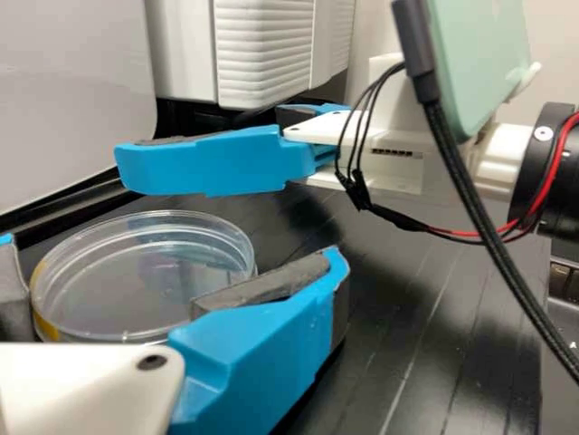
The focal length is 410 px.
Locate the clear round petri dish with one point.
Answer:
(136, 273)

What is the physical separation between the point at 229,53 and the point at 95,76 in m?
0.104

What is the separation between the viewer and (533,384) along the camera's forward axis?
0.494ft

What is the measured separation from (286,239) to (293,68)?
0.217 m

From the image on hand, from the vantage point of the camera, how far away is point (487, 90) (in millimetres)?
131

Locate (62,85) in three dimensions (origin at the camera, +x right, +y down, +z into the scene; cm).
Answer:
(-13.9, -8.0, 25.5)

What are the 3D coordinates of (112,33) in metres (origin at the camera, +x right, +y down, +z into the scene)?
(-0.118, -0.122, 0.277)

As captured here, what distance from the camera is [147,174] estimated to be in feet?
0.712

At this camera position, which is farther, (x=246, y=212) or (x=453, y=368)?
(x=246, y=212)

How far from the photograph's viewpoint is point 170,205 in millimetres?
271

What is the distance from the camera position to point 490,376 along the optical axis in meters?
0.154

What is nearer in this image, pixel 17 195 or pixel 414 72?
pixel 414 72

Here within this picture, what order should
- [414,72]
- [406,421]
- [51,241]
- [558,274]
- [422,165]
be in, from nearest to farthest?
[414,72] → [406,421] → [422,165] → [51,241] → [558,274]

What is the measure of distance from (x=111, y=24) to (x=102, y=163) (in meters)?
0.094

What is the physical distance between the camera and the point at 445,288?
201 millimetres

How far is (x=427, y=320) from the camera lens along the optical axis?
0.591 feet

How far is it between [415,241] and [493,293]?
0.053m

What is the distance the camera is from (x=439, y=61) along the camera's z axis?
102 millimetres
